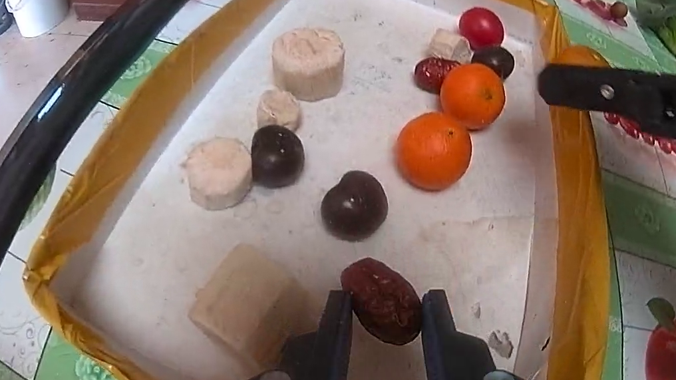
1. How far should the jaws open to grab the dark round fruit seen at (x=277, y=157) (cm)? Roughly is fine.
2
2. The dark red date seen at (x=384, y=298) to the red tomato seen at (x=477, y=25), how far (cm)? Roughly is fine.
20
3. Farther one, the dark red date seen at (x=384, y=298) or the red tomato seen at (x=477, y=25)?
red tomato
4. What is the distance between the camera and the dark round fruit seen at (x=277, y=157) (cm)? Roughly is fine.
16
